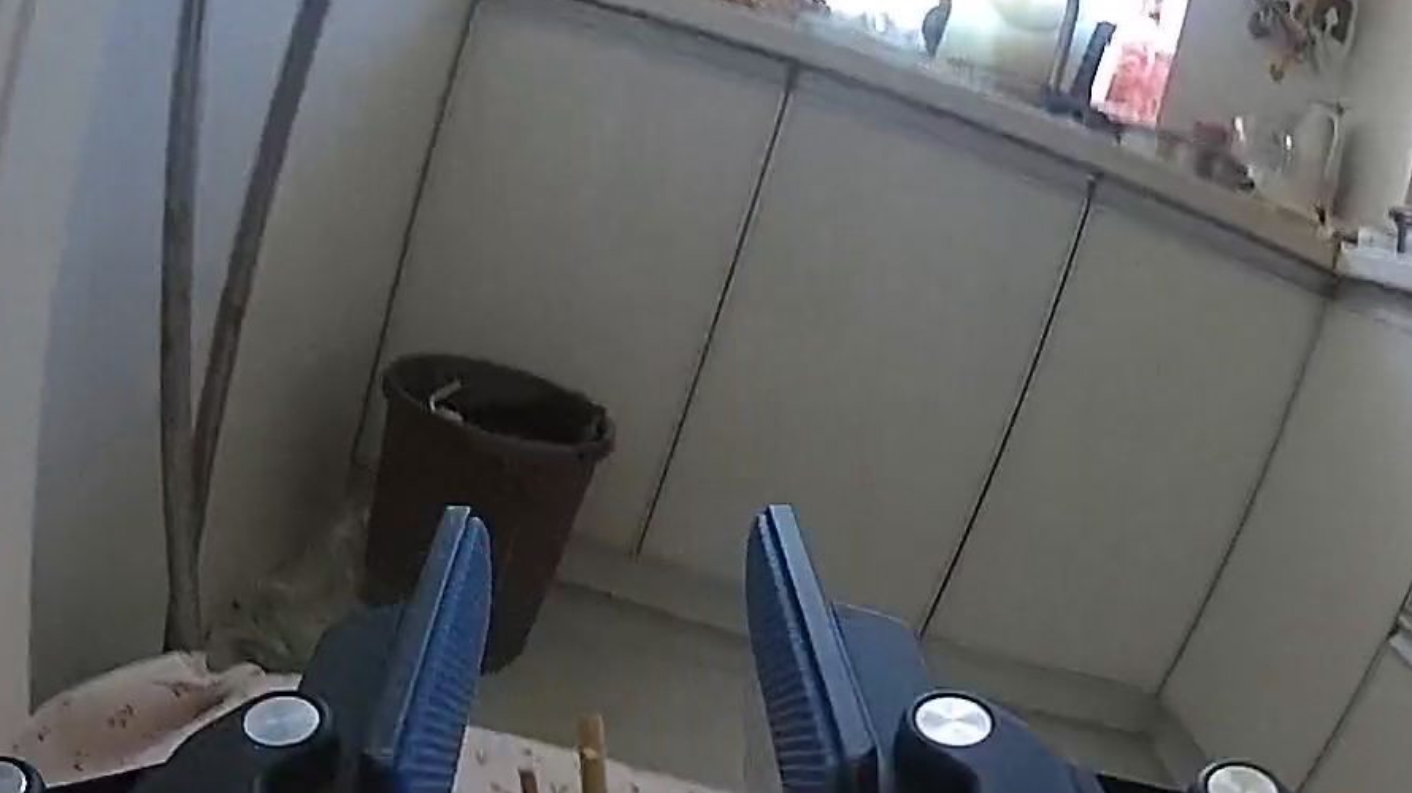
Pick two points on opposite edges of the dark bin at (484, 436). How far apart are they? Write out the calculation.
Physical size ≈ 21.6 cm
Opposite edges: (377, 464), (563, 545)
Apparent size = √((563 - 377)² + (545 - 464)²) = 203 px
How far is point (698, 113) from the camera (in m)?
1.158
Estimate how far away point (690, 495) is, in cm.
123.0
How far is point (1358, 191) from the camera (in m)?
1.393
